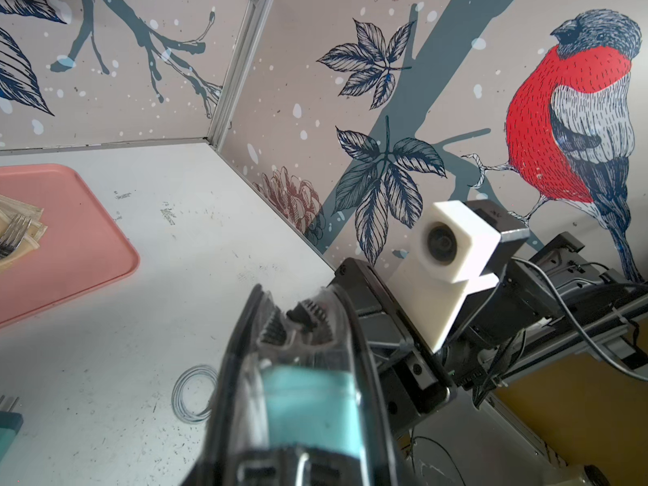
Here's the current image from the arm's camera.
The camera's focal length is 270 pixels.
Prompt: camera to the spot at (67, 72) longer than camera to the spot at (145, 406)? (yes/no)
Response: Yes

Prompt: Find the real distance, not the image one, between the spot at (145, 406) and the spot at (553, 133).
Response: It's about 78cm.

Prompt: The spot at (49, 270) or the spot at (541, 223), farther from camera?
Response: The spot at (541, 223), it's more distant.

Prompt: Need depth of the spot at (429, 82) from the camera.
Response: Looks like 59cm.

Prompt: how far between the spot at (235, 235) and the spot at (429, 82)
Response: Best guess: 53cm.

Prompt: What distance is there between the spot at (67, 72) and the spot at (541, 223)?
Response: Approximately 97cm.

